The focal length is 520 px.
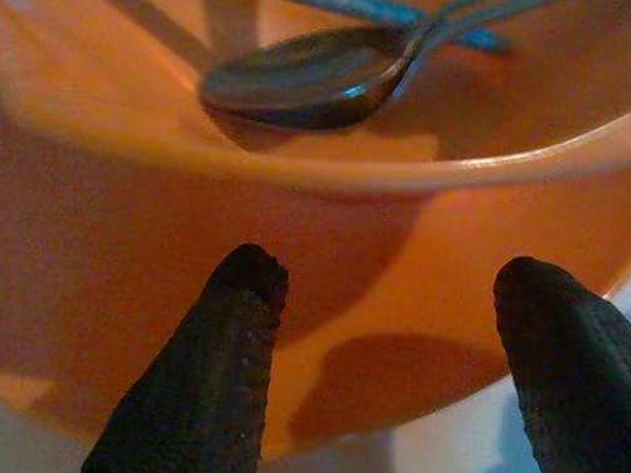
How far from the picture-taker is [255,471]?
0.246ft

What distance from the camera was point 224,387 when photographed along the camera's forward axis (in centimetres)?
6.7

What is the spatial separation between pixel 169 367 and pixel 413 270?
0.261 feet

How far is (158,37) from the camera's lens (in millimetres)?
146

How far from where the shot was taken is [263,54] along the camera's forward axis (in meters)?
0.15

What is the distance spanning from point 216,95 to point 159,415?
105 mm

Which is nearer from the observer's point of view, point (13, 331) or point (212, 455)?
point (212, 455)

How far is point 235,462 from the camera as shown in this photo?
0.221 ft

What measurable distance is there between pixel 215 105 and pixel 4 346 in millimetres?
79

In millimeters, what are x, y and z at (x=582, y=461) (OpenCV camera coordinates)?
(35, 29, 64)

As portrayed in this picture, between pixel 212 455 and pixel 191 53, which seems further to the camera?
pixel 191 53

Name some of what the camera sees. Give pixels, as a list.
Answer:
- orange bowl (316,208)

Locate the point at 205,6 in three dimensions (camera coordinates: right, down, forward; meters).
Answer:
(-0.031, -0.066, 0.150)

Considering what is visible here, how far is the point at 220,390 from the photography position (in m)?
0.07

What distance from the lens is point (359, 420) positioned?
0.335 feet

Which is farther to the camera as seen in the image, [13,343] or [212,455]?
[13,343]

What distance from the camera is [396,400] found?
4.13 inches

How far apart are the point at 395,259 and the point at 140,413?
3.40 inches
